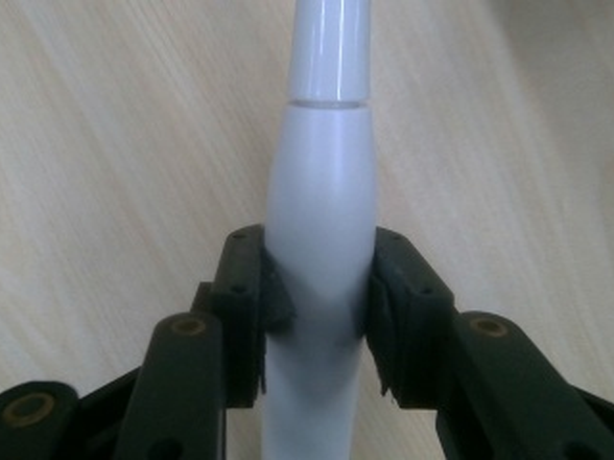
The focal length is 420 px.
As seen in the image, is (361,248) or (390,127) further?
(390,127)

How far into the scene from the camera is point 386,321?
8.3 centimetres

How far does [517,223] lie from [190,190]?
0.366 feet

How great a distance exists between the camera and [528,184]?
0.482 ft

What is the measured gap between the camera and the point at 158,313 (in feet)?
0.469

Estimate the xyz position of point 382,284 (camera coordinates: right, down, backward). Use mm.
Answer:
(15, 11, -87)

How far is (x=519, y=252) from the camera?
0.491 ft

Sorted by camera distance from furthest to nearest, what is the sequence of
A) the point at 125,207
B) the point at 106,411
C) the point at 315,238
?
the point at 125,207
the point at 315,238
the point at 106,411

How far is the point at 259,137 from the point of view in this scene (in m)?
0.138

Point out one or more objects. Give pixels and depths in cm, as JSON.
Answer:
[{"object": "white wand", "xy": [319, 202], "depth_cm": 8.0}]

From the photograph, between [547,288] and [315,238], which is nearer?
[315,238]

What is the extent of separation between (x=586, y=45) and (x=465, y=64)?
0.129 ft

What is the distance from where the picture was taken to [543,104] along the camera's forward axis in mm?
143

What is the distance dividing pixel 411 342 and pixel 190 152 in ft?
0.313

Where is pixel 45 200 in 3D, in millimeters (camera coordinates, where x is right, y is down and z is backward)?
(-90, -10, -135)

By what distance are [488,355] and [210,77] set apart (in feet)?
0.374

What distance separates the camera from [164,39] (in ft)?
0.431

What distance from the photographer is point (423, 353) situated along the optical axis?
0.251ft
